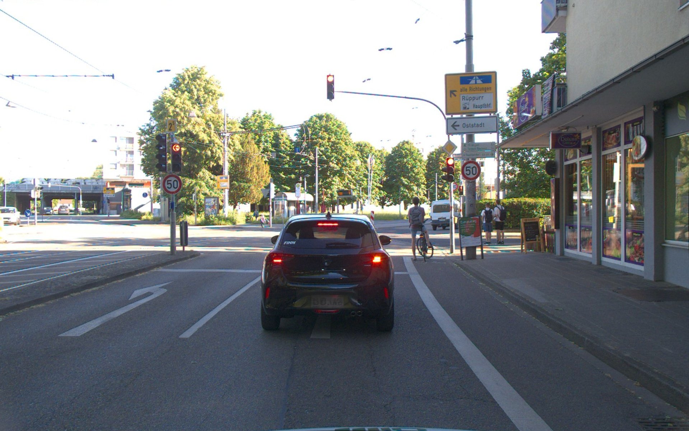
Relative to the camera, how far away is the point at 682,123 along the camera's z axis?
10011mm

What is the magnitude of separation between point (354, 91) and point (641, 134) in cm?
1121

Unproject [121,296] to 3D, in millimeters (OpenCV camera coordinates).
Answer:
(-3971, 1399, 10051)

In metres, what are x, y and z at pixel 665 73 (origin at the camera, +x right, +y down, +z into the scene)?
(4.59, -1.92, 8.43)

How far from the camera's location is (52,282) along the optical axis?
426 inches

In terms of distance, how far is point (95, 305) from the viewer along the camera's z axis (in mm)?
9074

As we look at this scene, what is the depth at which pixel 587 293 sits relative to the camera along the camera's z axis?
30.6 feet

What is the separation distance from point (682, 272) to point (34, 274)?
13.4 m

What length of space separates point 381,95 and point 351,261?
14.6 m

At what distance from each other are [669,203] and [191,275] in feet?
32.2

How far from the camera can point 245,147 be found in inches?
2492

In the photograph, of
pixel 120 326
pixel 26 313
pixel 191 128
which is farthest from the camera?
pixel 191 128

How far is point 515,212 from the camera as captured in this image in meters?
36.7

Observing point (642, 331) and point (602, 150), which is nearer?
point (642, 331)

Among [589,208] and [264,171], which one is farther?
[264,171]

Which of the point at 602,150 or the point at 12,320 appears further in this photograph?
the point at 602,150

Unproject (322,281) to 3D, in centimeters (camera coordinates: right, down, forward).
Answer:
(-33, 78, 687)

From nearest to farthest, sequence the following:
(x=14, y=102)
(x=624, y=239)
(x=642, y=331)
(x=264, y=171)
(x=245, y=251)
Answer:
(x=642, y=331), (x=624, y=239), (x=245, y=251), (x=14, y=102), (x=264, y=171)

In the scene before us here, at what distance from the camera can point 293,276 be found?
695 centimetres

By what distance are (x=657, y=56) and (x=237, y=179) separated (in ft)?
192

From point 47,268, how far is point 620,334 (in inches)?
532

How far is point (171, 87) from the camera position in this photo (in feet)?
200

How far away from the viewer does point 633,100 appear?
10.5m
